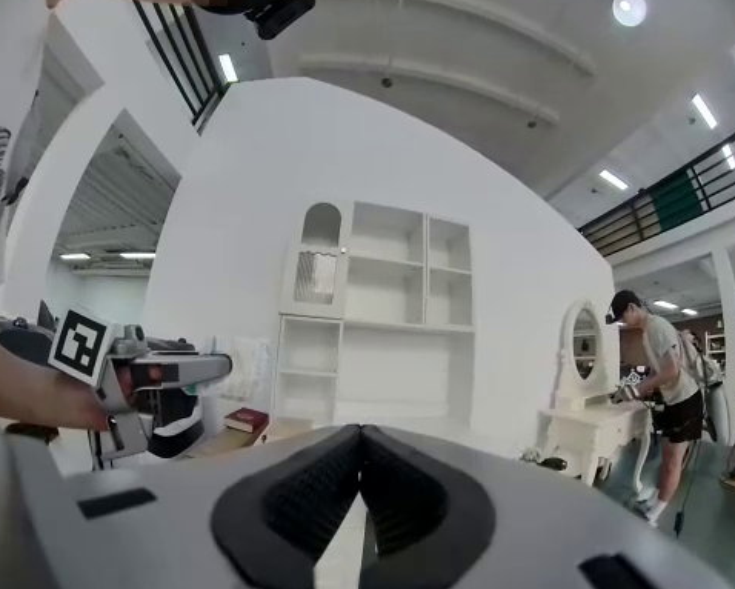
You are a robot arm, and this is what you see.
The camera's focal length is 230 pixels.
How much distance separates the camera from the surface at [379, 239]? Answer in a sentence.
The camera sees the surface at [379, 239] at a depth of 1.42 metres.
How much distance separates the camera from the surface at [511, 136]? Answer in a sentence.
The camera sees the surface at [511, 136] at a depth of 3.84 metres.
How much distance separates the camera from the surface at [468, 429]? Answer in a sentence.
The camera sees the surface at [468, 429] at a depth of 0.99 metres.
